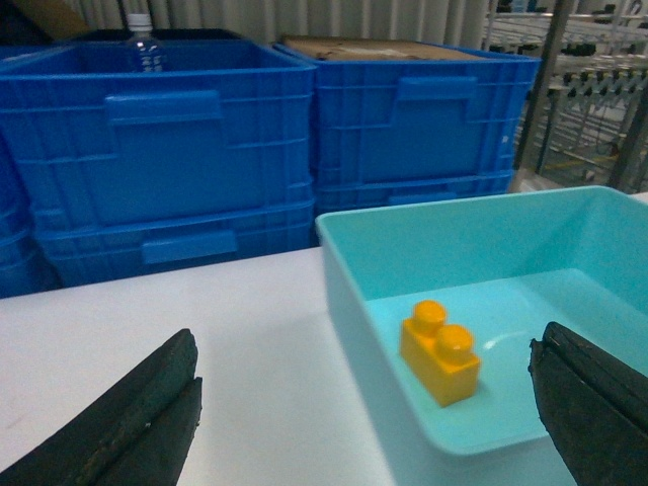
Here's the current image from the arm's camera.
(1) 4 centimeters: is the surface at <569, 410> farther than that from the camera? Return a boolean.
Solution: true
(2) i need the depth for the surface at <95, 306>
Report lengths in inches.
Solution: around 16.2 inches
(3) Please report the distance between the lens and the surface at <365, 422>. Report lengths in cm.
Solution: around 29.4 centimeters
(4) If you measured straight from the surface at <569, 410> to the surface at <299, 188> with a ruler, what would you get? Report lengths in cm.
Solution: around 43.5 centimeters
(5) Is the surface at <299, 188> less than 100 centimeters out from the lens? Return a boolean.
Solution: true
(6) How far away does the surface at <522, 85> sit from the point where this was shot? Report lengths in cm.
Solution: around 56.0 centimeters
